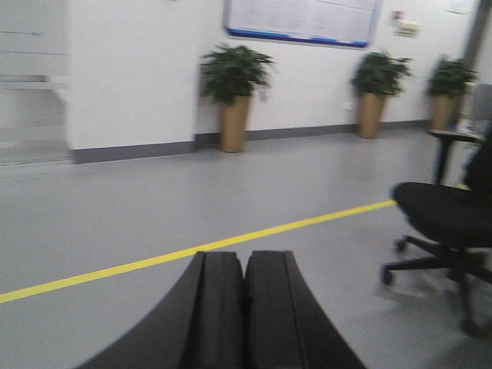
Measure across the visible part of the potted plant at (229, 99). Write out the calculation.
True size ≈ 91.6 cm
Opposite edges: (220, 148), (240, 45)
Apparent size = √((240 - 220)² + (148 - 45)²) = 105 px
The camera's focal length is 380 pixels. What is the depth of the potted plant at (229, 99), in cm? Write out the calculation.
Distance = focal length × true size / apparent size = 380 × 91.6 / 105 = 331.5 cm
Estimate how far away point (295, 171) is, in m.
3.03
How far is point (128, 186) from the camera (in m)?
2.48
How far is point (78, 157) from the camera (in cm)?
281.2
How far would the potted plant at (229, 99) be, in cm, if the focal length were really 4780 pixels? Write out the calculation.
Distance = focal length × true size / apparent size = 4780 × 91.6 / 105 = 4170.0 cm
